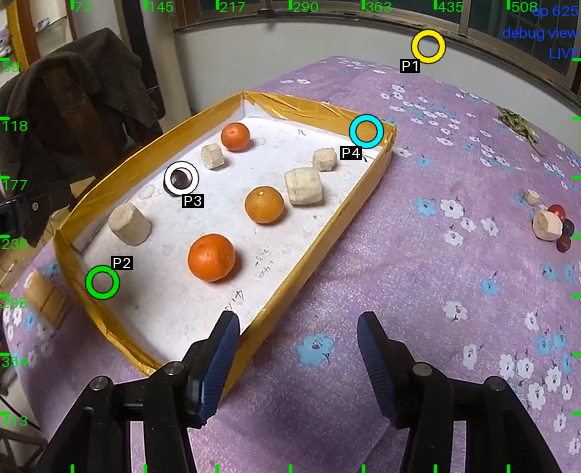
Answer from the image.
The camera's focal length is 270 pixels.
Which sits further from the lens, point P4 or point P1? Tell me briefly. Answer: Of point P1 and point P4, the one sitting further away is point P1.
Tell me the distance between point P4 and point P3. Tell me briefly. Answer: The actual distance between point P4 and point P3 is close to 21.0cm.
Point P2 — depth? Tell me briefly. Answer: In camera coordinates, point P2 has a depth of 19.3cm.
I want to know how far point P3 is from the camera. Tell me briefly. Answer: The camera is separated from point P3 by 25.0cm.
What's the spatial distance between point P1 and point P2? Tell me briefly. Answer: The distance of point P1 from point P2 is about 137.0cm.
